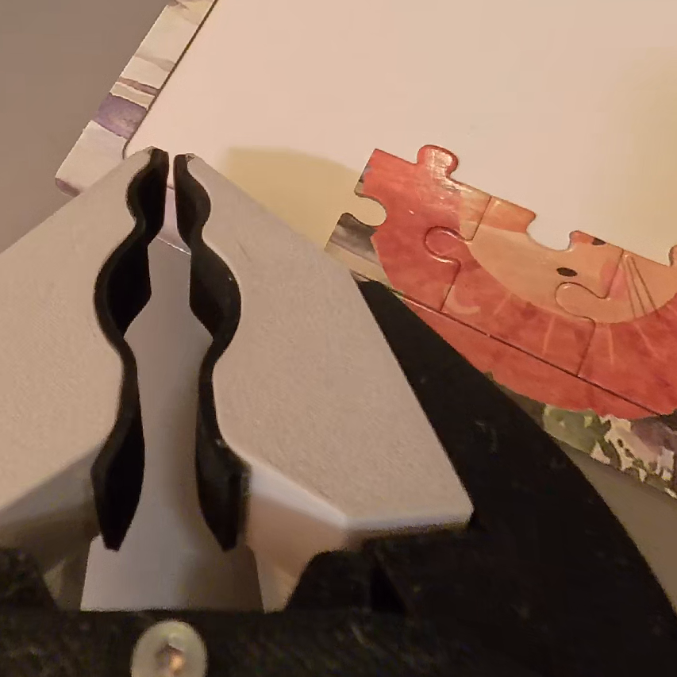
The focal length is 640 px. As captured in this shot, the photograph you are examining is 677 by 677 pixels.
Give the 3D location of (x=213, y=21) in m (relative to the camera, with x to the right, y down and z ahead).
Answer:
(-0.037, -0.096, 0.176)

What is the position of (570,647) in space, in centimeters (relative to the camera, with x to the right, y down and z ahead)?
(1.8, 2.5, 6.7)

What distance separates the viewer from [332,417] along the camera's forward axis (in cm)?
8.0

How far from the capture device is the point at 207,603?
149 mm

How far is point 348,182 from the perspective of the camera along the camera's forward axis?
0.17 metres

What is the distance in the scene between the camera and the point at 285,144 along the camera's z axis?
0.561 ft

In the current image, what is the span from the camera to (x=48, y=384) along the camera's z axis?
75 mm

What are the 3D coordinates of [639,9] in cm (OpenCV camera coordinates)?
(7.9, -9.3, 18.9)

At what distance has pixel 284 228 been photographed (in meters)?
0.11

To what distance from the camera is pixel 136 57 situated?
17.1cm

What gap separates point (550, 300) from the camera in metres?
0.17

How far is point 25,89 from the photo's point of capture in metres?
0.17
